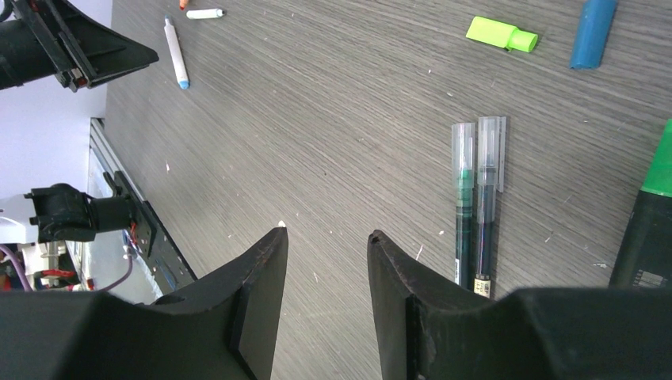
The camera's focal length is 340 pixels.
Suppose the picture is rotated 360 degrees. Which side of the gripper would the blue pen cap at (586, 37) then be on, right or left?
Answer:
right
If you pull the blue pen cap at (586, 37) toward the centre of the photo, on which side of it are you, left or right?
Answer:
left
